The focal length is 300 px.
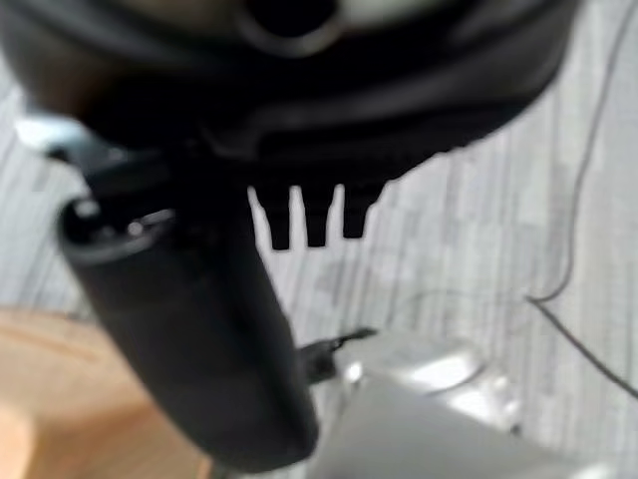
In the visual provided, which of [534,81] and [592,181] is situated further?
[592,181]

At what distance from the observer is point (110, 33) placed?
3.9 centimetres

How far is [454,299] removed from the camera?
61.4cm

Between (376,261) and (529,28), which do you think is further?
(376,261)

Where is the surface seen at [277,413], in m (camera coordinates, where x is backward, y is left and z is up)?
(-0.082, 0.011, -0.045)

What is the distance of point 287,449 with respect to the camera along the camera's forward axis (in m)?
0.091

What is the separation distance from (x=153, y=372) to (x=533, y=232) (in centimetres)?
76.8

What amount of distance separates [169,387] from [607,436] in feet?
2.795

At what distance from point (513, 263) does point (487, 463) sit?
0.655 m

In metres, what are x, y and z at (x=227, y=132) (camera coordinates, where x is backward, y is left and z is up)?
(-0.050, 0.015, 0.019)

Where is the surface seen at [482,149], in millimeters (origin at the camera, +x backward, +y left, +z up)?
(-684, -373, 228)

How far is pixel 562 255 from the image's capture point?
635 mm

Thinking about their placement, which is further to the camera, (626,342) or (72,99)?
(626,342)

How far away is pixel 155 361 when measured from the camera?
6.3 cm

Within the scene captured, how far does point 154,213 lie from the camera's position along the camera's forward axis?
2.39 inches

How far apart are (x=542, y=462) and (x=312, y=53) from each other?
0.119 m

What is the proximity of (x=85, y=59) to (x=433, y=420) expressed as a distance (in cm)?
14.4

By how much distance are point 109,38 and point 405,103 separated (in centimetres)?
4.2

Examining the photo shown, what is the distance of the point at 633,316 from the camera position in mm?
612

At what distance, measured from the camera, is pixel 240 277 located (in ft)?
0.217

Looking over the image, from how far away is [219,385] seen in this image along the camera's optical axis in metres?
0.070
